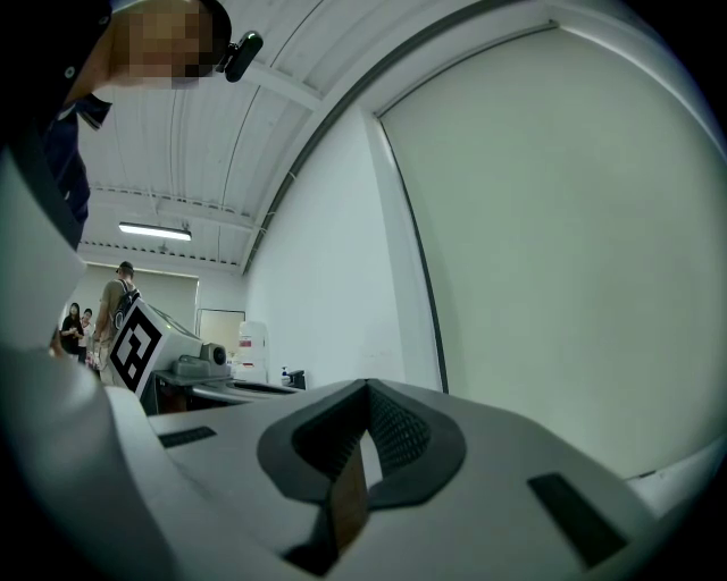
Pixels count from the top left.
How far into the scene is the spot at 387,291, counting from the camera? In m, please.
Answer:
0.51 metres
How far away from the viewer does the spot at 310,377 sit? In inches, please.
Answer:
31 inches
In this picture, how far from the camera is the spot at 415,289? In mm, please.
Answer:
587 millimetres
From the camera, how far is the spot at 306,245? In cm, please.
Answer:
101 centimetres
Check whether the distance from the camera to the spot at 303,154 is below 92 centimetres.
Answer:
no
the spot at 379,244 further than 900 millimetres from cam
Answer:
no
